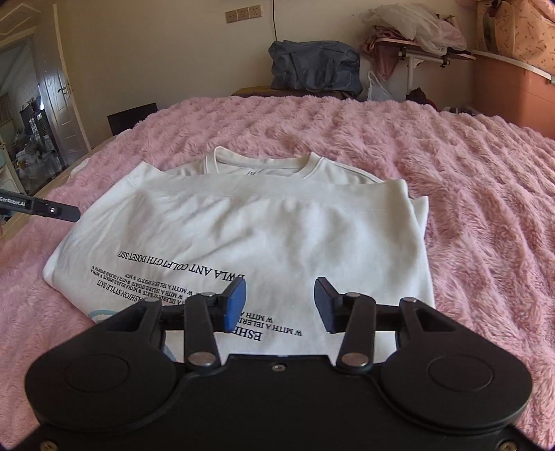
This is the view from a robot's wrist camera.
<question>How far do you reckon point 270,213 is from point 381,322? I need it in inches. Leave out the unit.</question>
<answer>9.0</answer>
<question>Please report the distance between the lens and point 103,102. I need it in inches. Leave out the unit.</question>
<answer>75.7</answer>
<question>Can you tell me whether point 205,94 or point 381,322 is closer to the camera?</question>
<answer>point 381,322</answer>
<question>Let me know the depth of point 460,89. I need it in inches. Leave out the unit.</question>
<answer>43.5</answer>
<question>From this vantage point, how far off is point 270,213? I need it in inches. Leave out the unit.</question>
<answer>12.0</answer>
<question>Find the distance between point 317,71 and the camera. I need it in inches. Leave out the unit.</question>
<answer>48.2</answer>
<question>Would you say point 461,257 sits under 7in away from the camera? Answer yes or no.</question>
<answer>No.</answer>
